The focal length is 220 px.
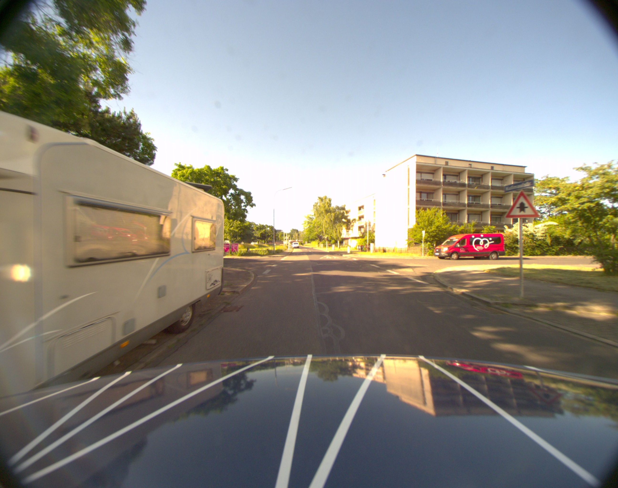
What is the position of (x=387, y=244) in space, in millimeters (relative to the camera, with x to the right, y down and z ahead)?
(12263, -283, 34467)

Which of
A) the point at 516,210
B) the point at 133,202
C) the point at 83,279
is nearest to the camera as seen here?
the point at 83,279

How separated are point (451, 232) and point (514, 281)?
16.1 meters

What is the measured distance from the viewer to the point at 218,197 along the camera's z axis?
28447mm

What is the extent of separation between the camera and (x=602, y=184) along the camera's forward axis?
725 centimetres

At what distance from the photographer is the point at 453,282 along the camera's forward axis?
9.15 metres

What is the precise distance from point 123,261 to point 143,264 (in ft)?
1.19

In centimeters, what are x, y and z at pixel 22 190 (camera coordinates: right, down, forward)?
(-208, -40, 157)

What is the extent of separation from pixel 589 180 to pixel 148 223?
1405cm

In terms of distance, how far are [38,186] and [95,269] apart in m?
0.88

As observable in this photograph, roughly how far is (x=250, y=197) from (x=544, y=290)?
99.0 feet

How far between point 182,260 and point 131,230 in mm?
1093

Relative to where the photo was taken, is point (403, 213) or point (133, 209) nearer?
point (133, 209)

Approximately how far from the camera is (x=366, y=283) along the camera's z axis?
891cm

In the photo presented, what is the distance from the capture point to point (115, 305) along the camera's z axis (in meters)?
2.35

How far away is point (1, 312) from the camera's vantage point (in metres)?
1.48

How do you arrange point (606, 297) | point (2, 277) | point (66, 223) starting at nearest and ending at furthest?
point (2, 277) < point (66, 223) < point (606, 297)

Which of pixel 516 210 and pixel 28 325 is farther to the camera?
pixel 516 210

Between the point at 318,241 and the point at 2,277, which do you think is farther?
the point at 318,241

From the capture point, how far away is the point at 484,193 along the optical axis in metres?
32.3

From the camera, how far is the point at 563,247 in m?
25.2

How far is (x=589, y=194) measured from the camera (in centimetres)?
862

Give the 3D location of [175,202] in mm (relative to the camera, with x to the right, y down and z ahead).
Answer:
(-2084, -679, 3360)
